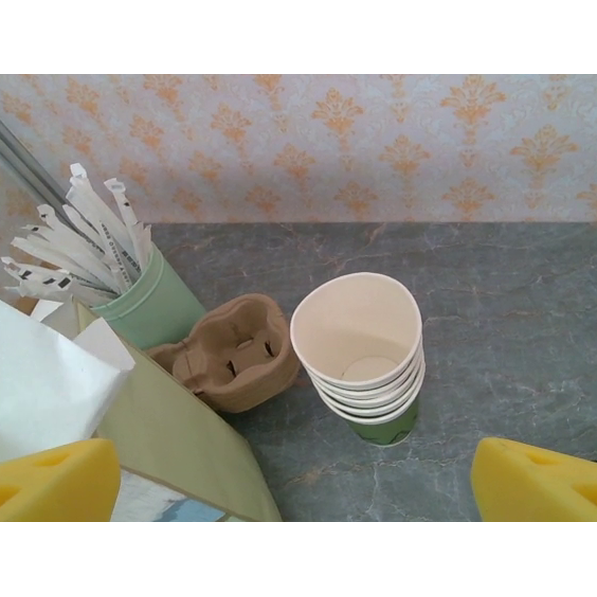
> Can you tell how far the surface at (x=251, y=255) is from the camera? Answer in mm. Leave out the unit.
608
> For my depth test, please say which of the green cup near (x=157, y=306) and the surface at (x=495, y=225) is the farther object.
surface at (x=495, y=225)
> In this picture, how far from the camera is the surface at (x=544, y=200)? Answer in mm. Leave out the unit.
480
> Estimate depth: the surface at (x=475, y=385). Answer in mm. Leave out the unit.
406
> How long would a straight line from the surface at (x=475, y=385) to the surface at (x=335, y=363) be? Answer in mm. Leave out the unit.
154
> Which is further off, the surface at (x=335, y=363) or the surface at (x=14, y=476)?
surface at (x=335, y=363)
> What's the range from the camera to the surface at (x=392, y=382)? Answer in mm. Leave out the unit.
265
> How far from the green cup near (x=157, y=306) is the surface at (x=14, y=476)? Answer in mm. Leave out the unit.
372
